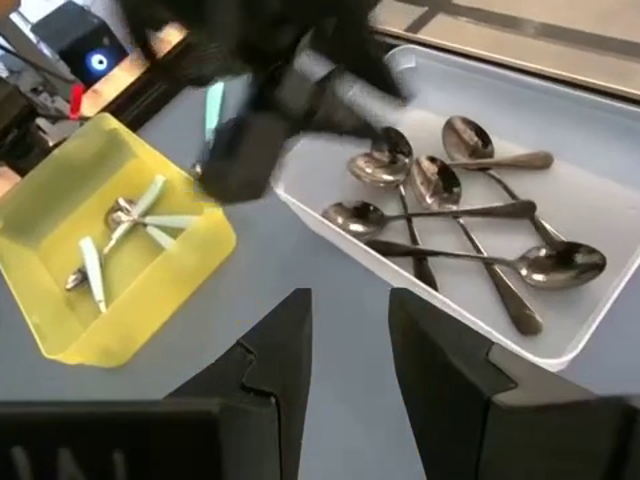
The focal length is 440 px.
Compute the distance from the fingertips to the metal spoons at (x=455, y=220). Round it.
around 27 centimeters

